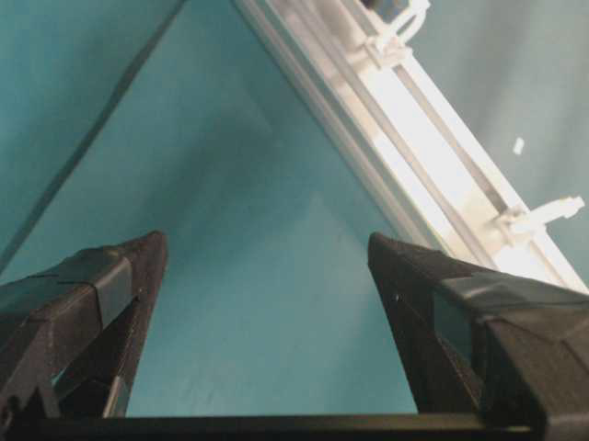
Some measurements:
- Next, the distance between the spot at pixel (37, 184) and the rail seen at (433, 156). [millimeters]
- 199 millimeters
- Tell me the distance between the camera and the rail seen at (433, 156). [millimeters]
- 311 millimeters
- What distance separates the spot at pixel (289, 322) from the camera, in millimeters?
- 288 millimeters
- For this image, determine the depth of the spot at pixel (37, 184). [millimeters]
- 273 millimeters
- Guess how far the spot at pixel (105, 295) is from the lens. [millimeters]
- 112 millimeters
